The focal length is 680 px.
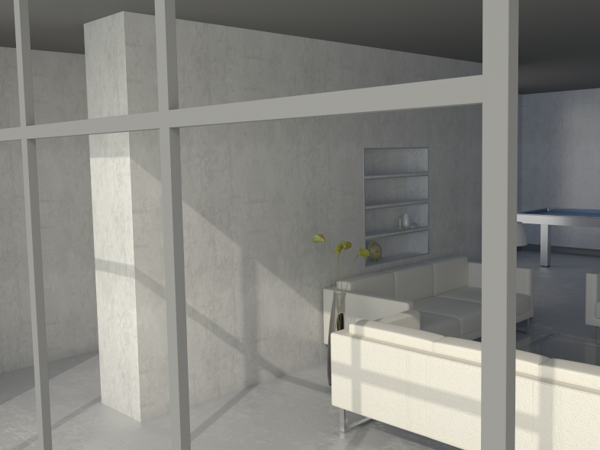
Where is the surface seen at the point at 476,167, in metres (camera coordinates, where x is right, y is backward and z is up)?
(1.77, -6.86, 0.58)

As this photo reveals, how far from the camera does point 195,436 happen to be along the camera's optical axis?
156 inches

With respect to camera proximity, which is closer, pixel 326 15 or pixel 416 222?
pixel 326 15

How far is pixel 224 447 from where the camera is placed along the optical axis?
150 inches

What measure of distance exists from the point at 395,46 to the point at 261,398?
9.91ft

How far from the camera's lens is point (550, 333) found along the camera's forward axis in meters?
5.40

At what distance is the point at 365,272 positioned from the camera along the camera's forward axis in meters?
5.69

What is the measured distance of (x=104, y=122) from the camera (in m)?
2.16

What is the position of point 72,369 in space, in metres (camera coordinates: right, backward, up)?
(-1.78, -5.24, -1.13)

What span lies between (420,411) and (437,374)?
242 millimetres

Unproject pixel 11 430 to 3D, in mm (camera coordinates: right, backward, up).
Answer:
(-1753, -4067, -1252)

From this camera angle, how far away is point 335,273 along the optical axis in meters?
5.42

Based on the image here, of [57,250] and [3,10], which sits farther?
[57,250]

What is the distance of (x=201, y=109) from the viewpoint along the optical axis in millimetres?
1796

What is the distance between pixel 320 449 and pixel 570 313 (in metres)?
4.03

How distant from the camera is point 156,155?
4146 mm

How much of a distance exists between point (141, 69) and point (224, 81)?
0.64m

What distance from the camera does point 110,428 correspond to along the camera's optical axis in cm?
409

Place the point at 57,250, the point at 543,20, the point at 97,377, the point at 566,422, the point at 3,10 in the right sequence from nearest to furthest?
the point at 566,422 < the point at 3,10 < the point at 543,20 < the point at 97,377 < the point at 57,250

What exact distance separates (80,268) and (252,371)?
1807mm

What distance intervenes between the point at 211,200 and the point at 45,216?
1693mm

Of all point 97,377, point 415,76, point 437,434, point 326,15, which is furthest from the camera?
point 415,76
